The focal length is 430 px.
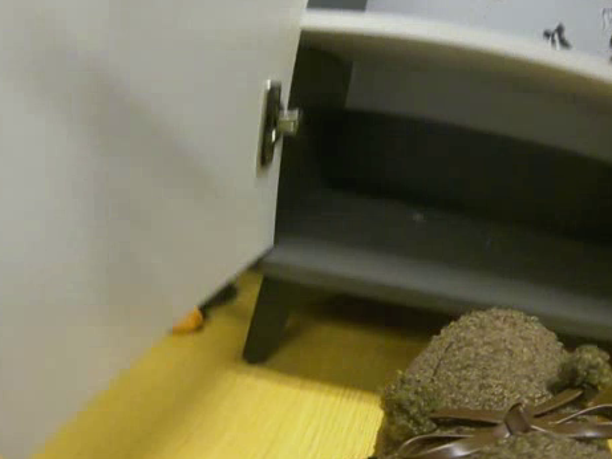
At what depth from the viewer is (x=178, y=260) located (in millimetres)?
204

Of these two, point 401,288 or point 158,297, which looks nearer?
point 158,297

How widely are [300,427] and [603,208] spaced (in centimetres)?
46.6

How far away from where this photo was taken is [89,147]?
0.134 metres

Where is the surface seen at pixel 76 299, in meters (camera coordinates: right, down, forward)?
(-0.087, 0.025, 0.140)

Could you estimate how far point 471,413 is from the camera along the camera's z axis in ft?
0.376

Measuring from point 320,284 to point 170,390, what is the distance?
166 millimetres

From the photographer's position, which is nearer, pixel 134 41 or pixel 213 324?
pixel 134 41

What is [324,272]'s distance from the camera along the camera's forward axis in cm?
29.0

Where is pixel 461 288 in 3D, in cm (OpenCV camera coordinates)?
(10.8, 4.6, 27.8)

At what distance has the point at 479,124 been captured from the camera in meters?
0.469

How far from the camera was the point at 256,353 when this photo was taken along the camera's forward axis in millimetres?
357

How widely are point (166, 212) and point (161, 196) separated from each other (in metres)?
0.010

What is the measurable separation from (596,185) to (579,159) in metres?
0.045

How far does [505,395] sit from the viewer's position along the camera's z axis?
0.400 feet

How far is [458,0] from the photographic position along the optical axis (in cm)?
47.9

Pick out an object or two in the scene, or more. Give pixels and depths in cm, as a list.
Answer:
- shoe cabinet (539,247): 38.0 cm
